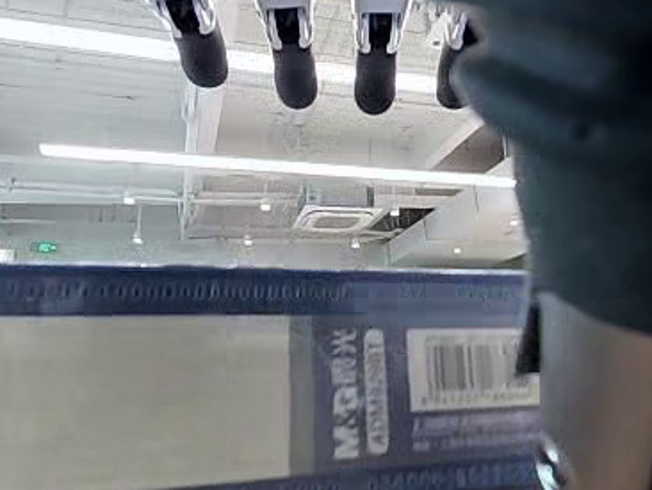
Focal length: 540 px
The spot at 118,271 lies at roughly 9 centimeters from the camera.
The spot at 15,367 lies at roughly 9 centimeters from the camera.
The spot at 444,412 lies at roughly 10 centimeters from the camera.
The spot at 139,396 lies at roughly 9 centimeters from the camera.
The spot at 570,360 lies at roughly 7 centimeters from the camera.
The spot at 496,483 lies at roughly 10 centimeters from the camera.
